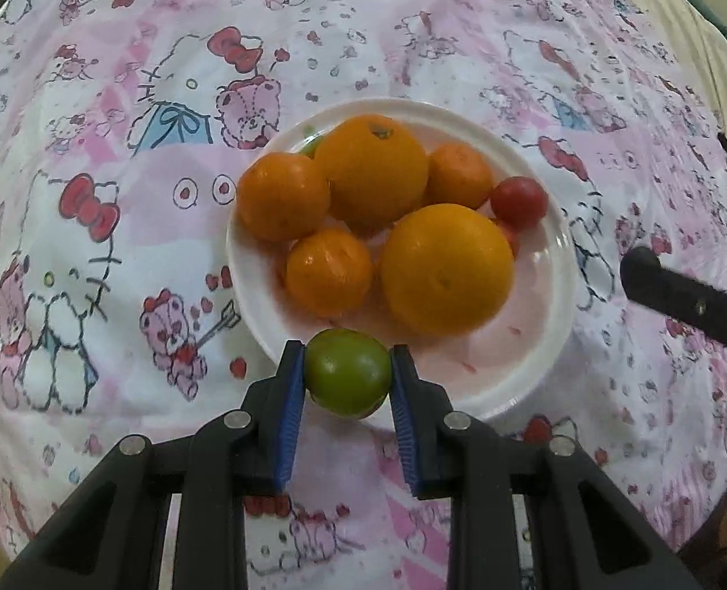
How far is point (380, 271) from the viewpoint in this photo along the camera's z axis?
0.16 meters

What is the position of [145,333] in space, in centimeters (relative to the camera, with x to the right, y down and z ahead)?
(-10.4, 2.0, 14.5)

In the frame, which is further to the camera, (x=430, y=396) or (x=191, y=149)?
(x=191, y=149)

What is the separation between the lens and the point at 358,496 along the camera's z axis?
15.6 cm

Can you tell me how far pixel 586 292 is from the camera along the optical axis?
0.670 ft

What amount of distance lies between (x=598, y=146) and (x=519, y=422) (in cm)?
24.5

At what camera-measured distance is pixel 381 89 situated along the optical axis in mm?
210

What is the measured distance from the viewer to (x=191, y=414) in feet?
0.48

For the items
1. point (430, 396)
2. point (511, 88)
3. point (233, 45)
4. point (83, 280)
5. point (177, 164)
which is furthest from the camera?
point (511, 88)

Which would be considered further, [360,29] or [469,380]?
[360,29]

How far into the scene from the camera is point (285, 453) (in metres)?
0.07

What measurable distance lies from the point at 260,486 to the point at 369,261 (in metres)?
0.11

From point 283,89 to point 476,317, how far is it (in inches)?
7.20

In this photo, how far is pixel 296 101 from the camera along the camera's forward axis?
0.654 feet

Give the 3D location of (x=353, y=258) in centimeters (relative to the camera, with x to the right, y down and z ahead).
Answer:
(-0.4, -1.6, 15.8)

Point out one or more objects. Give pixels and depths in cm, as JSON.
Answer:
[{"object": "green fruit", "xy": [348, 380], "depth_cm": 10.6}, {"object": "white plate", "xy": [561, 264], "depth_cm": 18.9}]

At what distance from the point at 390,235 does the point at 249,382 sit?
9.7 centimetres

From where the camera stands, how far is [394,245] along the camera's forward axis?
0.514 ft
